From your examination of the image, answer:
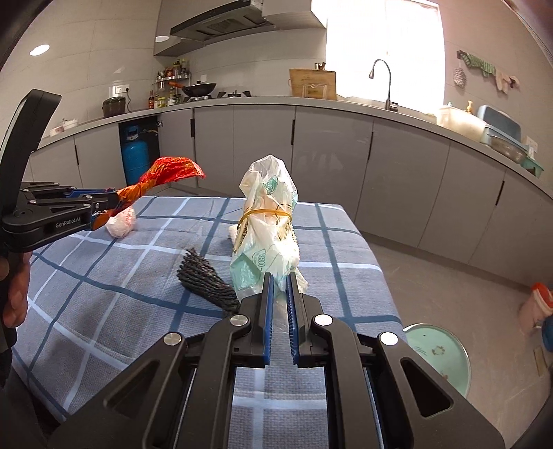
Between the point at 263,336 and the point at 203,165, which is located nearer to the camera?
the point at 263,336

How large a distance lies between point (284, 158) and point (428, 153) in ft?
2.704

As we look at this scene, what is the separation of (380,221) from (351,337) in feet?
3.953

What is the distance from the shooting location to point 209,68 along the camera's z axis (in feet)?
5.549

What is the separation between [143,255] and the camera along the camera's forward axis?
31.1 cm

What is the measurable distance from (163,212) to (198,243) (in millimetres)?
165

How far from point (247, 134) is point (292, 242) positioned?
1.272 m

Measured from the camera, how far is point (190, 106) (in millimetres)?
1331

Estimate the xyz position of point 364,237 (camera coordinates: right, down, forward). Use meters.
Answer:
(0.538, 0.062, 1.233)

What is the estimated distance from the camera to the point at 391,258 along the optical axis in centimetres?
111.9

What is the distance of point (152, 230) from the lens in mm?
377

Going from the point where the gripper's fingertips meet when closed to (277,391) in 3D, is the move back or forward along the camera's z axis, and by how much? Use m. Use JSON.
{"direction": "forward", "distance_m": 0.031}

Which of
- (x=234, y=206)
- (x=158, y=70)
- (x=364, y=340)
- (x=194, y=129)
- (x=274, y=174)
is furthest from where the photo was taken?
(x=158, y=70)

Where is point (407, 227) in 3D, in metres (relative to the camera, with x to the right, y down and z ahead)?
(0.746, 0.004, 1.061)

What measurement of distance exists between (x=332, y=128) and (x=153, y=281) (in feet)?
3.514

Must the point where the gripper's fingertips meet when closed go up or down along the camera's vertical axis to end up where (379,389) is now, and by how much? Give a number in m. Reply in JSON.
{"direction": "down", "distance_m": 0.019}

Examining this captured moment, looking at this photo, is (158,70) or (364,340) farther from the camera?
(158,70)

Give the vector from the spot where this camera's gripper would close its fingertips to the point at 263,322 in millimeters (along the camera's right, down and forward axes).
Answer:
(-6, 2, -49)

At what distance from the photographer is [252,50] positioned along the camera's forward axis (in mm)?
1438

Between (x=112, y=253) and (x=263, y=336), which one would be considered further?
(x=112, y=253)

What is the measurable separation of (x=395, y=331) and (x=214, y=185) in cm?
157.8

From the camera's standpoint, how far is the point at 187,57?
1.708m

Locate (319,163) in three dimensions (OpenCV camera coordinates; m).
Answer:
(0.237, -0.355, 1.148)

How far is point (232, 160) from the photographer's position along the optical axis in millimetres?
1403

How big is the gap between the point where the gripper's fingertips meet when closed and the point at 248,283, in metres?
0.024

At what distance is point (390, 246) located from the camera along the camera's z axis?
117.2 cm

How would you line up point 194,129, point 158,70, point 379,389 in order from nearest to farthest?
point 379,389, point 194,129, point 158,70
